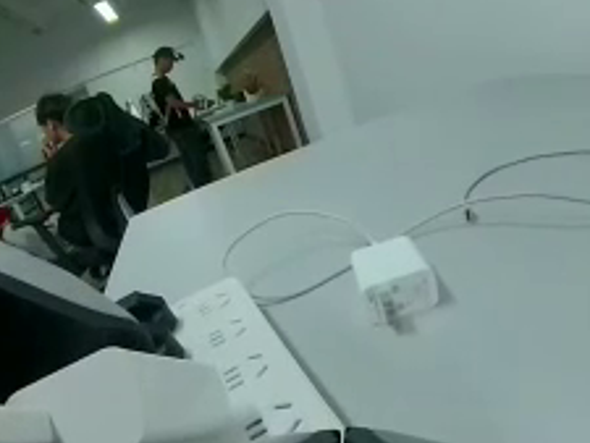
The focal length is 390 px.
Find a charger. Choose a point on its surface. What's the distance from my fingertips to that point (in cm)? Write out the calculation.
Where the fingertips would meet: at (326, 424), depth: about 10.7 cm
Charger: at (394, 276), depth: about 23.3 cm
Forward = object depth - fingertip depth = 23.3 - 10.7 = 12.6 cm
Right of the fingertips: about 3.3 cm
Down from the fingertips: about -3.1 cm
Straight-line distance = sqrt(forward^2 + right^2 + down^2) = sqrt(12.6^2 + 3.3^2 + (-3.1)^2) = 13.4 cm
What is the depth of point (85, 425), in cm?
8.6
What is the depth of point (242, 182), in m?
0.722
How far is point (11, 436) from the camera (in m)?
0.074
